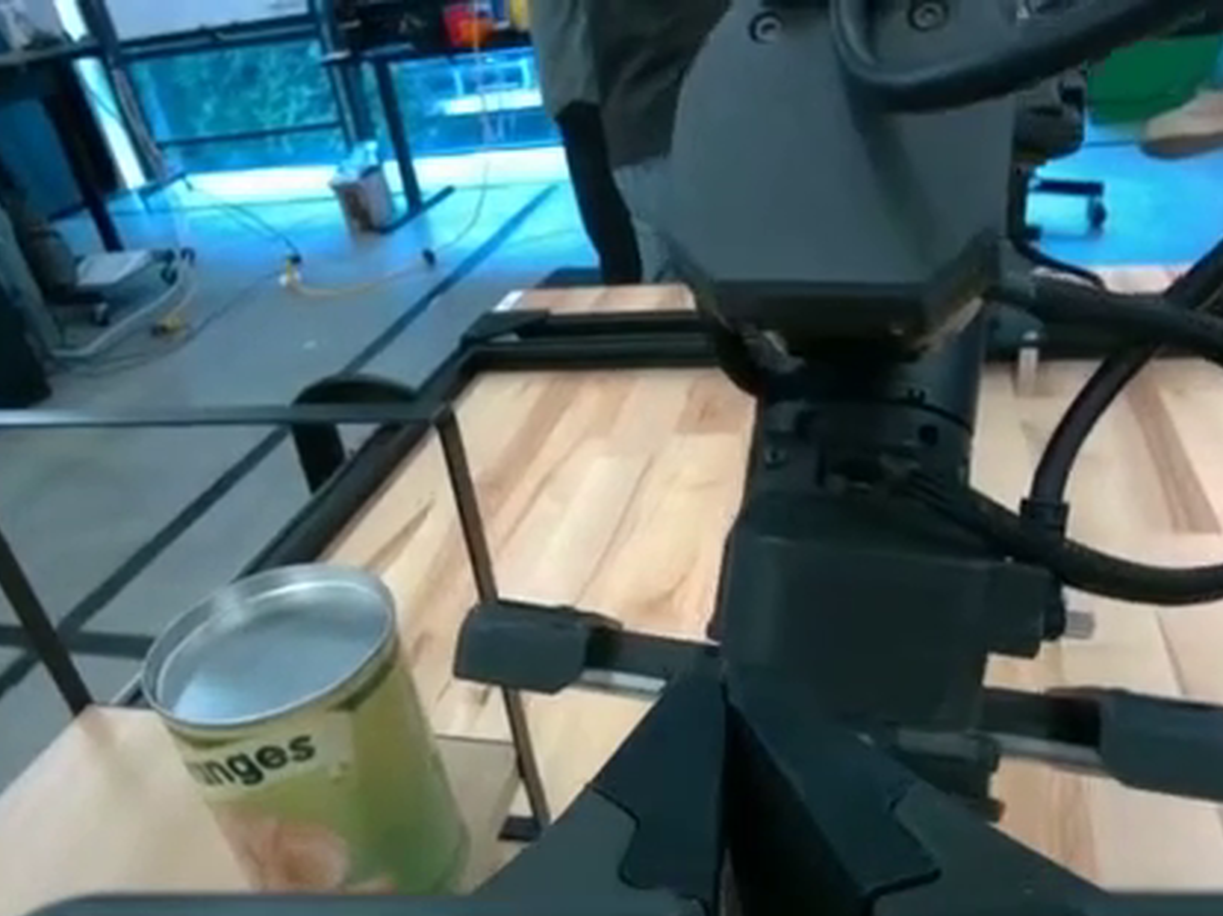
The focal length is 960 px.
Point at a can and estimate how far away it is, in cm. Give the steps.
Position in the image: (278, 678)
Edges: (195, 783), (422, 710)
Apparent size = sqrt((422 - 195)^2 + (783 - 710)^2) = 238 px
Real size: about 6.0 cm
Distance from the camera = focal length * real size / apparent size = 960 * 6.0 / 238 = 24.2 cm
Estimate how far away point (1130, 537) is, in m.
0.482
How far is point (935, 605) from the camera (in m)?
0.173
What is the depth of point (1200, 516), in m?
0.489
